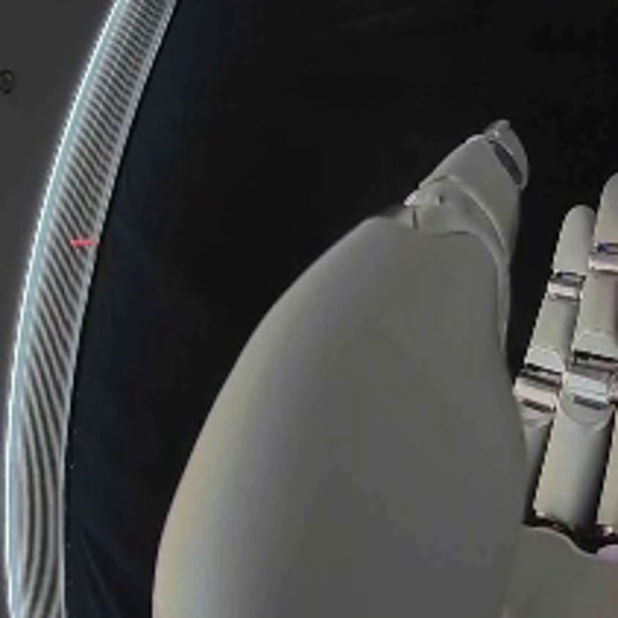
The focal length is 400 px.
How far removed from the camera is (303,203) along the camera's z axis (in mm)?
839

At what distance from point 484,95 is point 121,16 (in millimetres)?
1517

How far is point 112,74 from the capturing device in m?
1.428

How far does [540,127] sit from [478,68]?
167 millimetres

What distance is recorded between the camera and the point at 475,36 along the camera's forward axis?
669mm

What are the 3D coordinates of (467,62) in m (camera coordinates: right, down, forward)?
(0.283, -0.386, 0.669)

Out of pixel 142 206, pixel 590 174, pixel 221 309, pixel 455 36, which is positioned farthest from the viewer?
pixel 142 206

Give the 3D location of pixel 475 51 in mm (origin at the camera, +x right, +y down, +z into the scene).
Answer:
(300, -407, 663)

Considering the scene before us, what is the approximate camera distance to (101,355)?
1.232 m

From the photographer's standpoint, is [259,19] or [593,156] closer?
[593,156]

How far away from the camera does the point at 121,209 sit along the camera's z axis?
52.82 inches

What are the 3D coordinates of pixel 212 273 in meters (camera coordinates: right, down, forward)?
(-0.233, -0.065, 0.971)

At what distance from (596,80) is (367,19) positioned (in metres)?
0.540

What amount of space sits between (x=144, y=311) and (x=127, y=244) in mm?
248

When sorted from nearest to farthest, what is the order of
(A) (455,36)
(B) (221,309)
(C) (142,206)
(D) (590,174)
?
(D) (590,174) < (A) (455,36) < (B) (221,309) < (C) (142,206)

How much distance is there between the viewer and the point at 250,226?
0.922 metres

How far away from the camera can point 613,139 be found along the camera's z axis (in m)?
0.484

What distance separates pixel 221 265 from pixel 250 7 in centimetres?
69.2

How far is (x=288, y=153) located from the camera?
2.937ft

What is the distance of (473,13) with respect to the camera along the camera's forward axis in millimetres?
681

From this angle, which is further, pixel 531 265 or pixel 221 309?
pixel 221 309

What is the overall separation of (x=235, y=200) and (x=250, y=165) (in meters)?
0.076

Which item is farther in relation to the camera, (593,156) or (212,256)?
(212,256)
